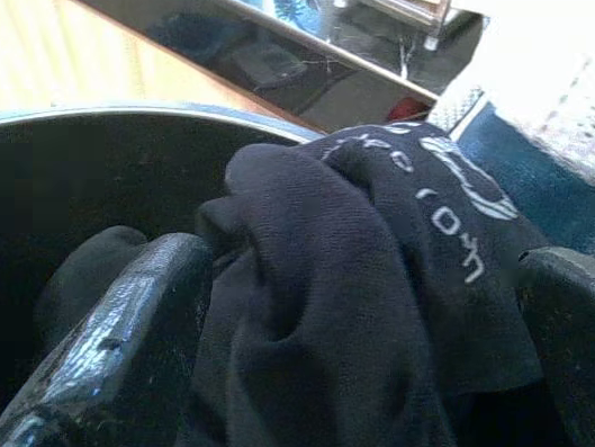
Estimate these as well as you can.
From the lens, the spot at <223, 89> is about 50.9 cm away.
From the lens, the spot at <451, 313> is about 11.0 cm away.
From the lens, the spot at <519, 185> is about 26.3 cm away.
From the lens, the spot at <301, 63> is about 43.8 cm away.
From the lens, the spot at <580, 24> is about 18.2 cm away.
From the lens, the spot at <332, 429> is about 10.8 cm away.
